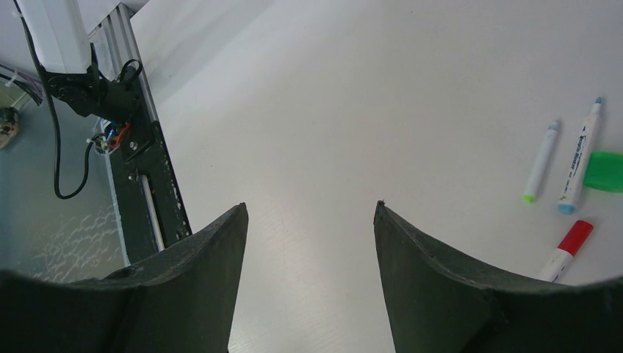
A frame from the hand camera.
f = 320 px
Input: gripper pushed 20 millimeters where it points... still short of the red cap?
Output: yes
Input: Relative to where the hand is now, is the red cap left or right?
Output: right
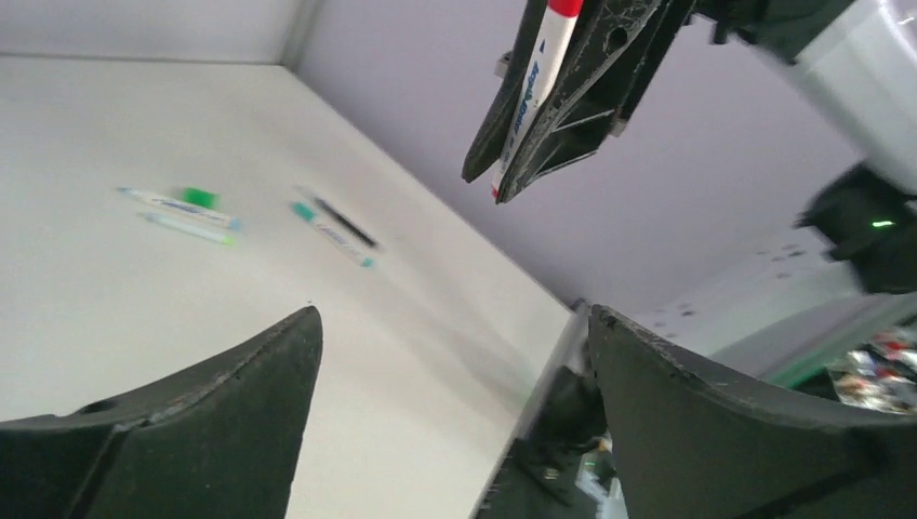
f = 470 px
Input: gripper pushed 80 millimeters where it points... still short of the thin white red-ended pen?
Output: yes
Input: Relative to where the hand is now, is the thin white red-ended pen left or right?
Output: right
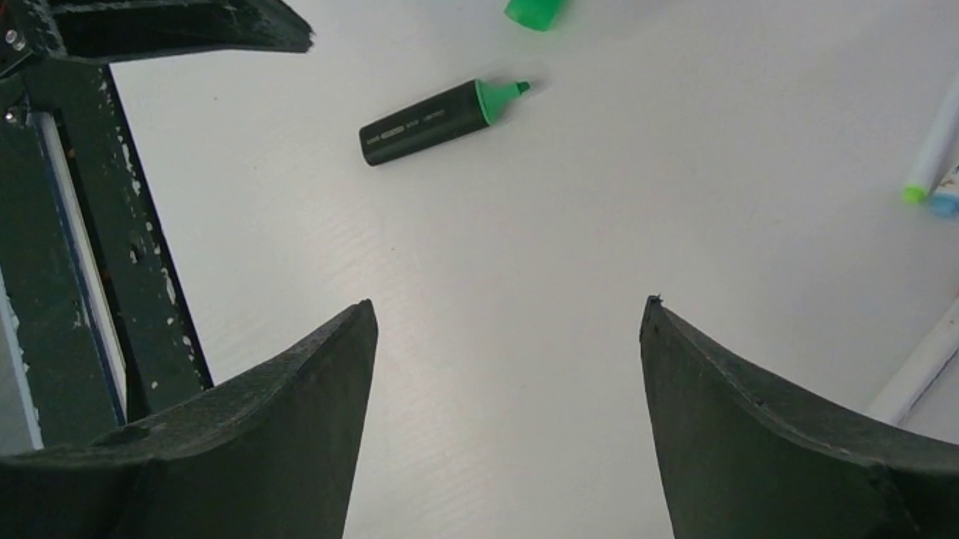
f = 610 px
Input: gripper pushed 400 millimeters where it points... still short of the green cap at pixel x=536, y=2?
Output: no
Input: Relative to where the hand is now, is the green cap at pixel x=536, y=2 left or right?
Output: right
